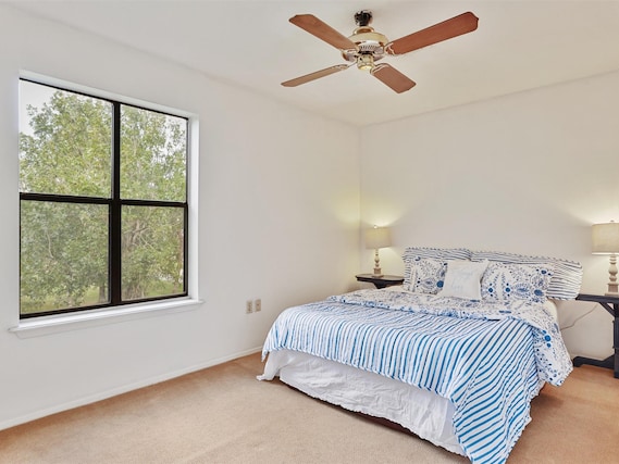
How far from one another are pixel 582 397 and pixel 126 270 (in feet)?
11.2

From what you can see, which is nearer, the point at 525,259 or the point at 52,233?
the point at 52,233

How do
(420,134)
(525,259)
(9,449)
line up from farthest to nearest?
(420,134), (525,259), (9,449)

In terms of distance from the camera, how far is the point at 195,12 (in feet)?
8.16

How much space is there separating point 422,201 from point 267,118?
1.96 m

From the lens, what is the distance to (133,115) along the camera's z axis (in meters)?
3.15

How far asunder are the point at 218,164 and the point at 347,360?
202 cm

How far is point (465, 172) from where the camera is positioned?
4.29 m

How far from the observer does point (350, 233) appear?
508cm

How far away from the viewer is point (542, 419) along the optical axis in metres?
2.49

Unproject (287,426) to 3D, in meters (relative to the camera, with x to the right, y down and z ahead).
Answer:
(-0.13, 1.16, 2.44)

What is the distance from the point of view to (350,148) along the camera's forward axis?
5.09 m

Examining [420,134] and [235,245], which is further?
[420,134]

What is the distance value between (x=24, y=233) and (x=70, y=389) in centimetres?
106

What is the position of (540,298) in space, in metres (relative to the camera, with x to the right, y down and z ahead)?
(1.85, 0.53, 3.26)

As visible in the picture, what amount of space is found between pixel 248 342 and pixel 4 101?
260 cm

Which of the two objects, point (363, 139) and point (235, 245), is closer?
point (235, 245)

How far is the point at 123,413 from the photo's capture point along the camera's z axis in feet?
8.59

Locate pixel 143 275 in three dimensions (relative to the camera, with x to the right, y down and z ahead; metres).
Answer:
(-1.30, 0.34, 3.22)

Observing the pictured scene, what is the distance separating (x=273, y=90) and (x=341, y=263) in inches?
84.3

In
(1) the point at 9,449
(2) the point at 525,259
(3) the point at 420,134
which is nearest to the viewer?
(1) the point at 9,449

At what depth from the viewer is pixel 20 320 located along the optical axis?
2.59m

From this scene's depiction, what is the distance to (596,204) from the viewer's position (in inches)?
139
